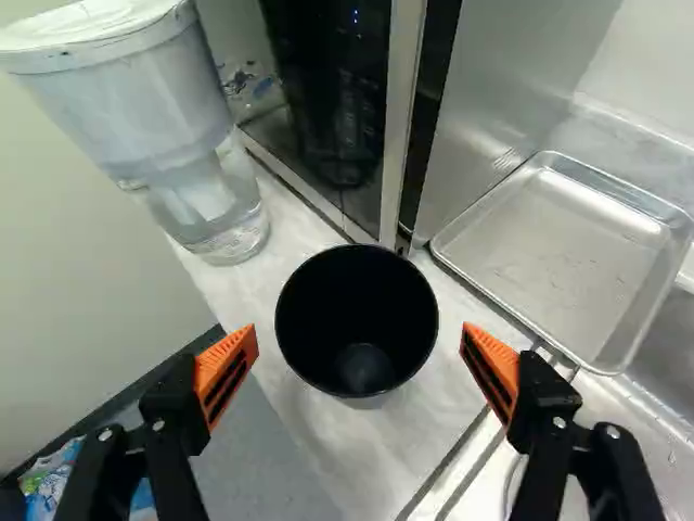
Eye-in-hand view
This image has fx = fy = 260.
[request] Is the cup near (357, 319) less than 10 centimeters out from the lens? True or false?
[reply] False.
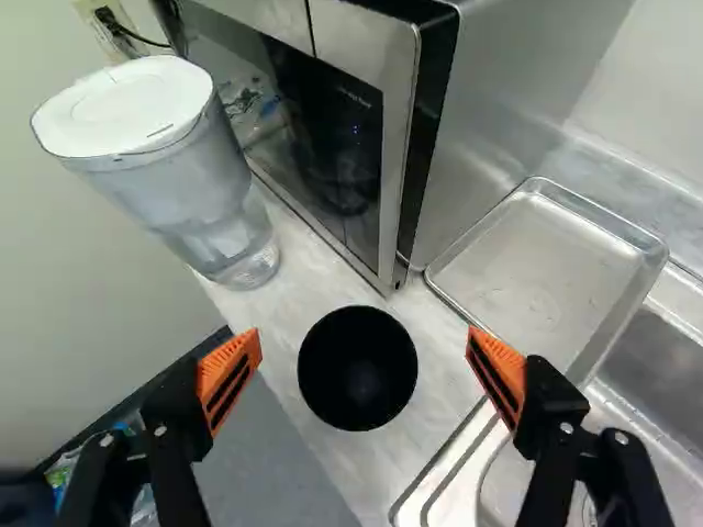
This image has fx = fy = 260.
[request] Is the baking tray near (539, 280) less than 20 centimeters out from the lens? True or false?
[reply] False.
